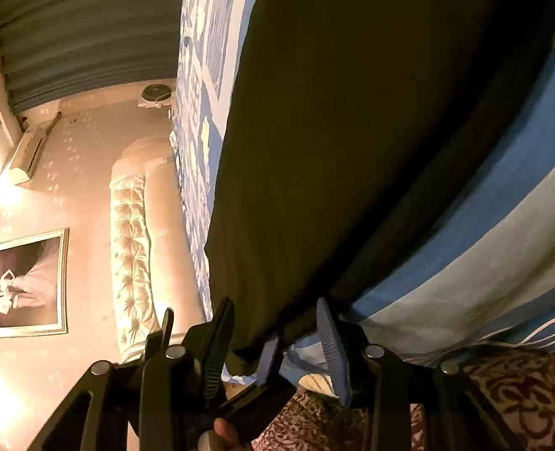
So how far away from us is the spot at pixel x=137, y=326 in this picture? 4.0 feet
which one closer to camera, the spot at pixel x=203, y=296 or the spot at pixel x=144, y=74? the spot at pixel x=203, y=296
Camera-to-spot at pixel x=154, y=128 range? 7.7 feet
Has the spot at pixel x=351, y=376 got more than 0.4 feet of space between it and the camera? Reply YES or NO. NO
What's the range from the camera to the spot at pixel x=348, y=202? 0.3 feet
